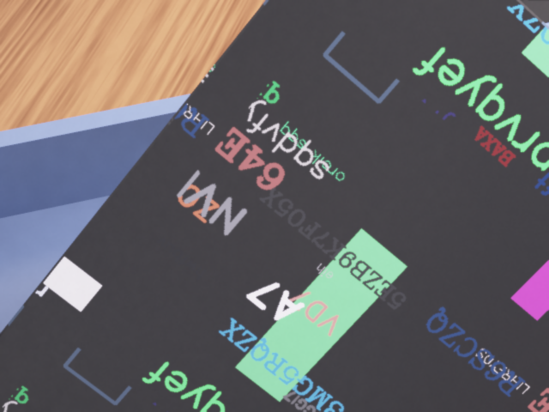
From where the picture was taken, the surface at (98,127) is about 0.416 m away.
The depth of the surface at (521,14) is 0.201 m.
The surface at (279,233) has a depth from the camera of 0.220 m.
The surface at (37,132) sits 0.415 m from the camera.
Seen from the camera, the surface at (545,2) lies at a depth of 0.543 m.
From the viewpoint of this photo, the surface at (69,225) is 0.466 m away.
A straight line from the surface at (12,148) to the surface at (521,14) would be 0.309 m long.
From the lens, the surface at (12,148) is about 0.414 m away.
